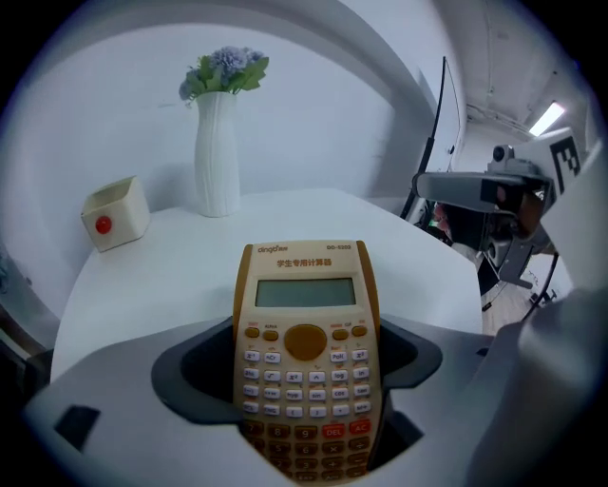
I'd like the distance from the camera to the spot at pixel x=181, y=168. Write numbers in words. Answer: three hundred thirty-nine millimetres
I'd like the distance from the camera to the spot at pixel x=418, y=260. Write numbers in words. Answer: two hundred forty-five millimetres
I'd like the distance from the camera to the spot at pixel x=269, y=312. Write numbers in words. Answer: ninety-three millimetres
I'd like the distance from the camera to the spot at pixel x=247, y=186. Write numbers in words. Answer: five hundred seven millimetres
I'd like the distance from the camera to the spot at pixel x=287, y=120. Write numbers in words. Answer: four hundred thirty-eight millimetres
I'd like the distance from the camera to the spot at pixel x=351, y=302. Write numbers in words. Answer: ninety-three millimetres
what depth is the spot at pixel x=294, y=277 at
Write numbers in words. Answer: one hundred two millimetres
